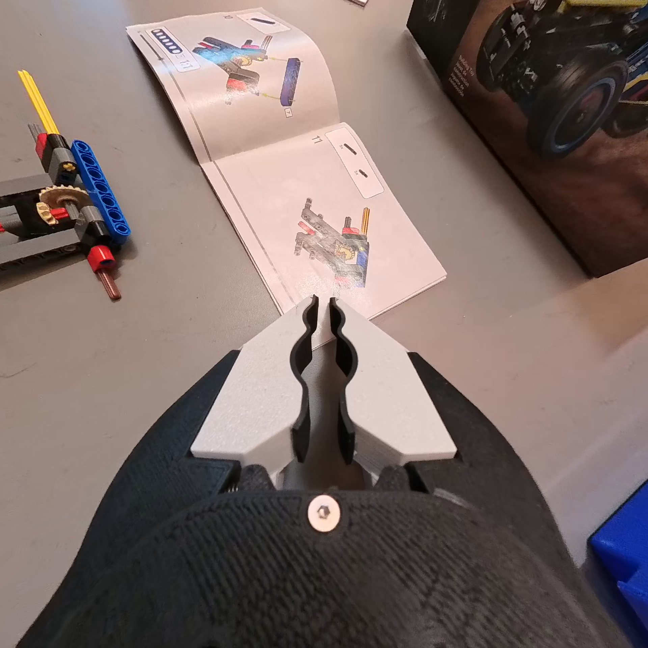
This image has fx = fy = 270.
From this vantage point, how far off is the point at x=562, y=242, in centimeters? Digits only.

19.5

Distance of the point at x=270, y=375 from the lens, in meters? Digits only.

0.084

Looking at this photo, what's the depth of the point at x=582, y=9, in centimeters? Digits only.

13.9

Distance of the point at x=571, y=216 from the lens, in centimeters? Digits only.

18.1

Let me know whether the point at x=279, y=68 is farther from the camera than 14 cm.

yes

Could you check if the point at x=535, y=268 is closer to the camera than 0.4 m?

yes

